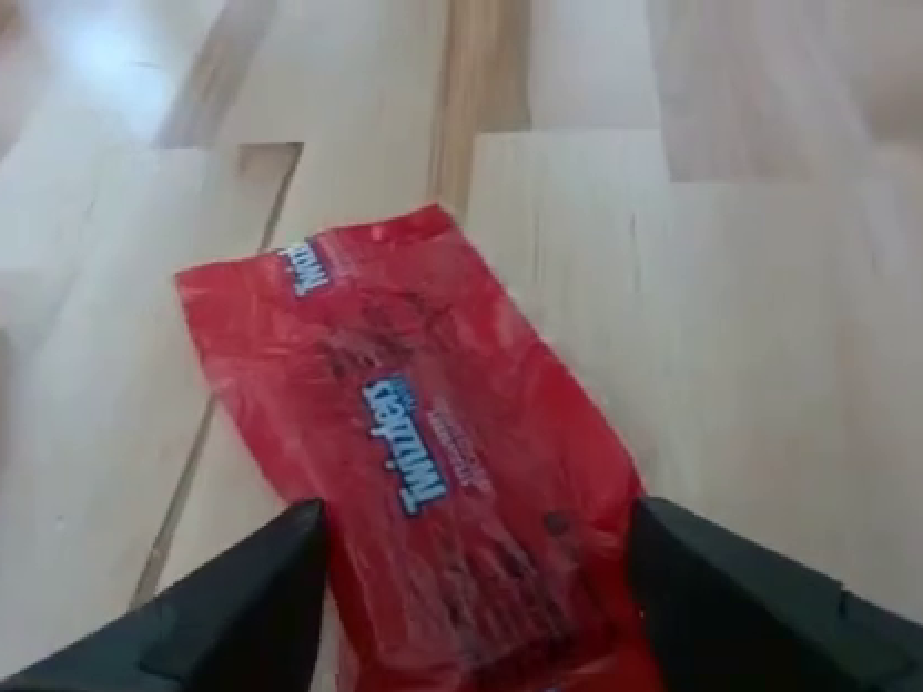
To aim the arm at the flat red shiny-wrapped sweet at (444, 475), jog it 0.006 m to the left and 0.012 m up.
